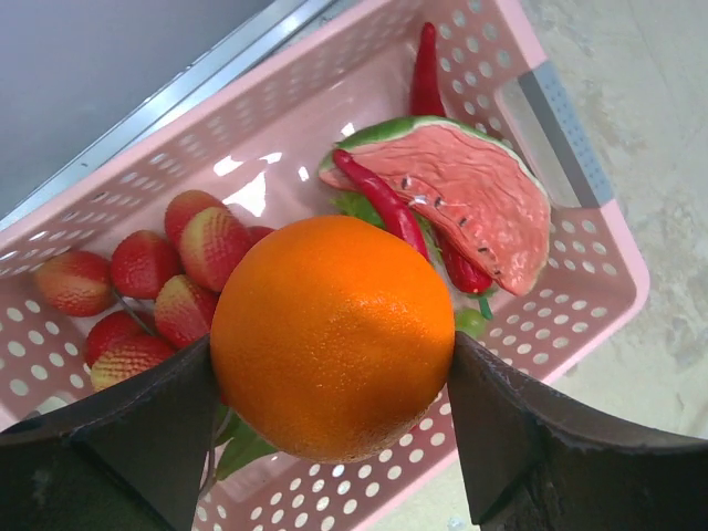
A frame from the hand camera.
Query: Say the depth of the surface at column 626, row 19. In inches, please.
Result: About 12.0 in
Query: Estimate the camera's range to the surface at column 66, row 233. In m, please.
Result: About 0.203 m
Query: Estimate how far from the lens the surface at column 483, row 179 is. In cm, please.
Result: About 23.2 cm
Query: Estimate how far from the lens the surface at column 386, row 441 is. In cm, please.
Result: About 12.4 cm
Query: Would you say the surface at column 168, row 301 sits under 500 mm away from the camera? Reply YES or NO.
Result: YES
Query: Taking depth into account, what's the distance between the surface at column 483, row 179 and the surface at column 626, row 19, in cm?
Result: About 19.3 cm
